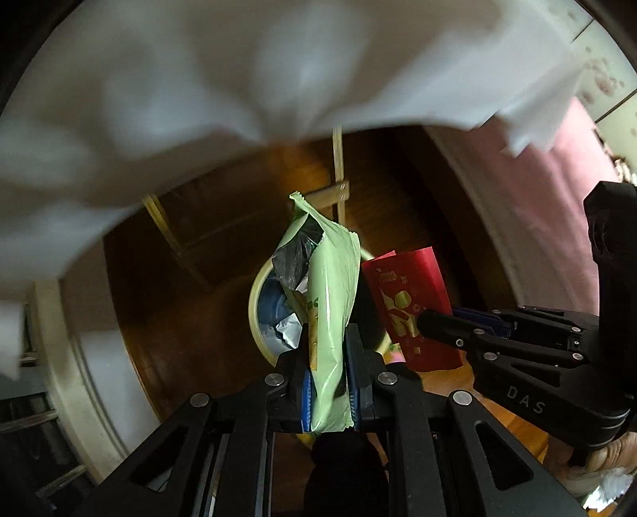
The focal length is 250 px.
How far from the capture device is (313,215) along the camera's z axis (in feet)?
0.37

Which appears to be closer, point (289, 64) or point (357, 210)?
point (289, 64)

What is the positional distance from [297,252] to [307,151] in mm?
753

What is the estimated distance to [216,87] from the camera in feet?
0.22

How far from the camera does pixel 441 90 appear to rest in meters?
0.12

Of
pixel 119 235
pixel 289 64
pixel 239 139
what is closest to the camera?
pixel 289 64

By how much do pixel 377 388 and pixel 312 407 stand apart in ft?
0.08

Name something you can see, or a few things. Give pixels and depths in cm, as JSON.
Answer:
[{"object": "green wrapper", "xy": [331, 302], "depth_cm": 9.7}, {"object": "white cloth", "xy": [199, 80], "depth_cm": 6.0}]

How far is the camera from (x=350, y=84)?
9.6 centimetres

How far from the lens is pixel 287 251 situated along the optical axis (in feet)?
0.38

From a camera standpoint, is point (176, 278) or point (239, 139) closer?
point (239, 139)

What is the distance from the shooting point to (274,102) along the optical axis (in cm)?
9.1

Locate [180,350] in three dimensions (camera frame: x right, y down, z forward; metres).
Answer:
(-0.399, 0.215, 0.553)

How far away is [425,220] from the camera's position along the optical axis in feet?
2.43

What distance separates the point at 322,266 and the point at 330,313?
19 mm

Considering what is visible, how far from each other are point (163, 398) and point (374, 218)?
814 millimetres

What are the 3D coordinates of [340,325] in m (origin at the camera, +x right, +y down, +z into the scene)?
(0.005, 0.022, 0.099)

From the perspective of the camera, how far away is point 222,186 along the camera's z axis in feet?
2.23
